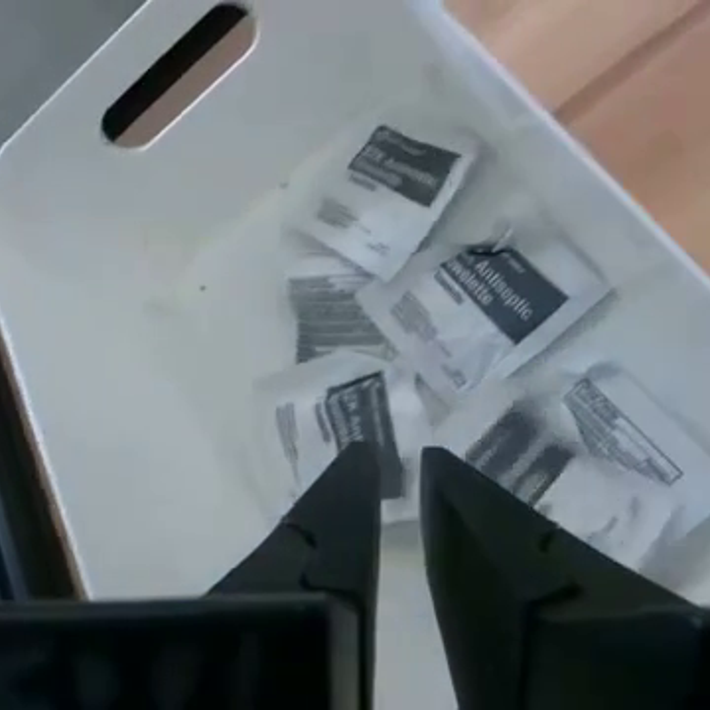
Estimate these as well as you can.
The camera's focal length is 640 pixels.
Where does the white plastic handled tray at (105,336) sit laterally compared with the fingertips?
left: 3.2 inches
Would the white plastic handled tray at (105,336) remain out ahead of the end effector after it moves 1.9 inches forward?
yes
